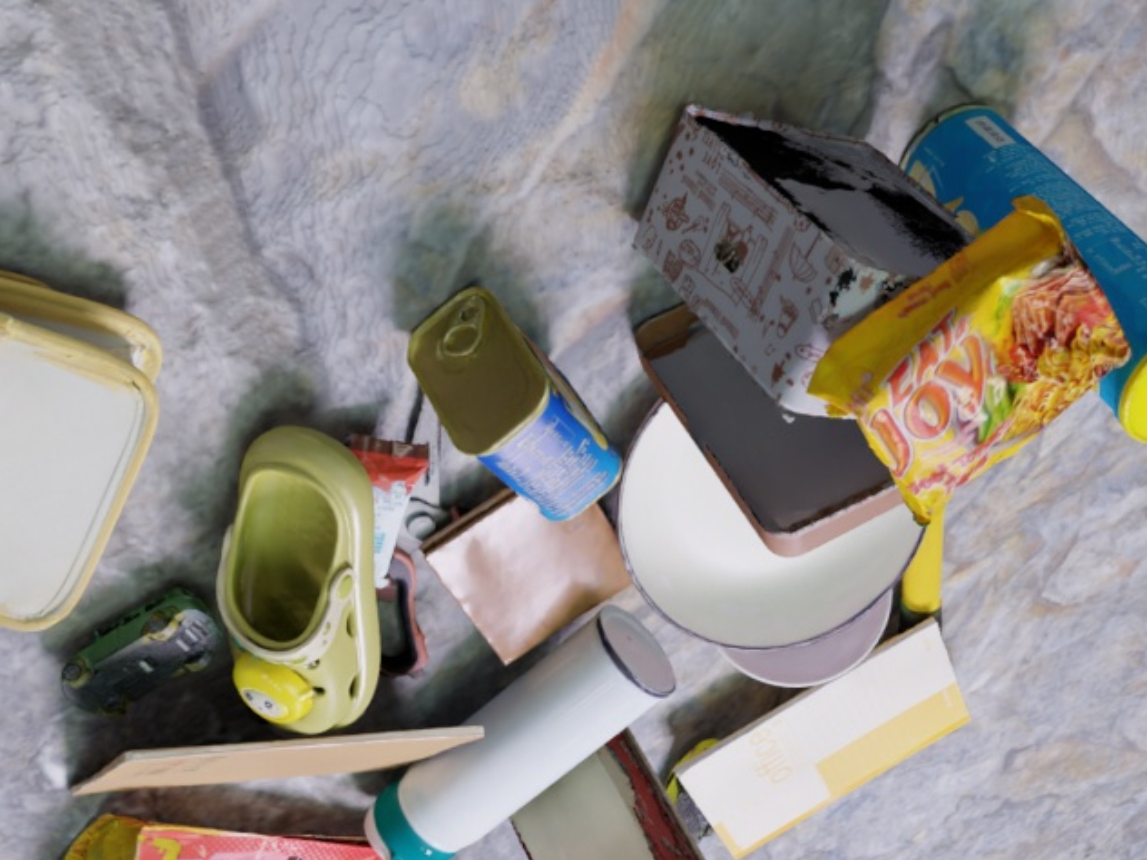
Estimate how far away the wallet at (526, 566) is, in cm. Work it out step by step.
Opposite edges: (458, 604), (604, 510)
Actual size: about 10.1 cm
Size in pixels = sqrt((604 - 458)^2 + (604 - 510)^2) = 174 px
Focal length: about 1670 px
Depth = focal length * actual size / size in pixels = 1670 * 10.1 / 174 = 96.9 cm
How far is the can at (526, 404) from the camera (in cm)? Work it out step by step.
Opposite edges: (426, 317), (588, 507)
Actual size: about 12.7 cm
Size in pixels = sqrt((588 - 426)^2 + (507 - 317)^2) = 250 px
Depth = focal length * actual size / size in pixels = 1670 * 12.7 / 250 = 84.8 cm
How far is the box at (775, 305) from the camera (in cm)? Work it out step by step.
Opposite edges: (874, 148), (769, 547)
Actual size: about 20.8 cm
Size in pixels = sqrt((874 - 769)^2 + (547 - 148)^2) = 413 px
Depth = focal length * actual size / size in pixels = 1670 * 20.8 / 413 = 84.1 cm
